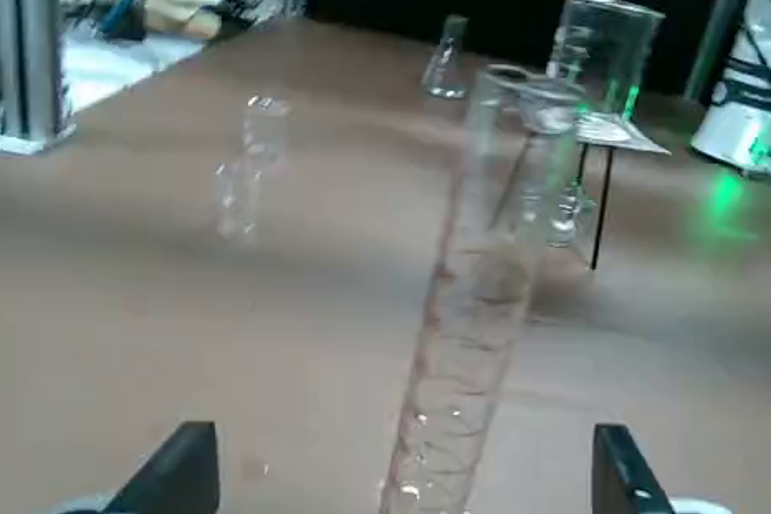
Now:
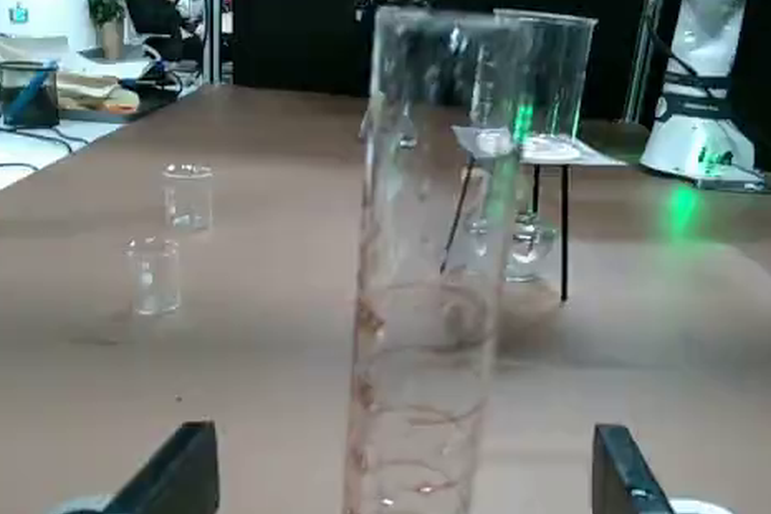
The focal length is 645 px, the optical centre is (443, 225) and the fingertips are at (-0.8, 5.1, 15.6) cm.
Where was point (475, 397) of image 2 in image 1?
[505, 345]
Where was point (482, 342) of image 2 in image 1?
[517, 300]
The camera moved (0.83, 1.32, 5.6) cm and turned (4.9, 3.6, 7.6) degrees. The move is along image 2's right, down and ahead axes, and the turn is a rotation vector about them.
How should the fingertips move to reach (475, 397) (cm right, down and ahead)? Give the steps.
Match in image 1: (505, 345)
Lens distortion: small
With the camera's turn undone = (505, 345) rotated by (-4.9, -3.6, -7.6) degrees = (484, 395)
Disparity in x = 484 - 475 = 9 px, too small to triangulate
Depth ≈ 14.1 cm
Right of the camera = (x - centre x) × depth / focal length = (475 - 443) × 14.1 / 645 = 0.7 cm
Down from the camera = (y - centre y) × depth / focal length = (397 - 225) × 14.1 / 645 = 3.8 cm
From the fingertips = (right, down, depth) - fingertips = (0.7, 3.8, 14.1) - (-0.8, 5.1, 15.6) = (1.5, -1.3, -1.5) cm
Between the fingers? maybe
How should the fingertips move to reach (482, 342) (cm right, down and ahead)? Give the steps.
Match in image 1: (517, 300)
Lens distortion: small
With the camera's turn undone = (517, 300) rotated by (-4.9, -3.6, -7.6) degrees = (490, 348)
Disparity in x = 490 - 482 = 8 px, too small to triangulate
Depth ≈ 13.7 cm
Right of the camera = (x - centre x) × depth / focal length = (482 - 443) × 13.7 / 645 = 0.8 cm
Down from the camera = (y - centre y) × depth / focal length = (342 - 225) × 13.7 / 645 = 2.5 cm
From the fingertips = (right, down, depth) - fingertips = (0.8, 2.5, 13.7) - (-0.8, 5.1, 15.6) = (1.6, -2.6, -1.9) cm
Between the fingers? no
